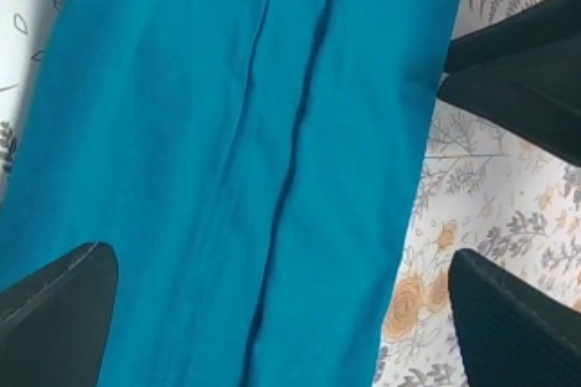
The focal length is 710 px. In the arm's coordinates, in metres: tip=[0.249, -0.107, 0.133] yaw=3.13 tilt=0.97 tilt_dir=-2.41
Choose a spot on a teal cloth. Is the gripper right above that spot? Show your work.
Teal cloth: at (231, 112)
Going straight down, the gripper lands at: (24, 162)
Offset right in the image: about 0.090 m
Offset up in the image: about 0.002 m
Image right, in the arm's axes = (cos(yaw), sin(yaw)) = (cos(3.13), sin(3.13)) = (-1.000, 0.012)
Image up, in the arm's axes = (-sin(yaw), cos(yaw)) = (-0.012, -1.000)
Move = offset right * image right + offset up * image up = 0.090 * (-1.000, 0.012) + 0.002 * (-0.012, -1.000) = (-0.090, -0.001) m
Target = tip + move = (0.249, -0.107) + (-0.090, -0.001) = (0.159, -0.108) m
Distance to move = sqrt((-0.090)^2 + (-0.001)^2) = 0.090 m
Lined up (within 0.02 m)? 0.090 >= 0.02, so no
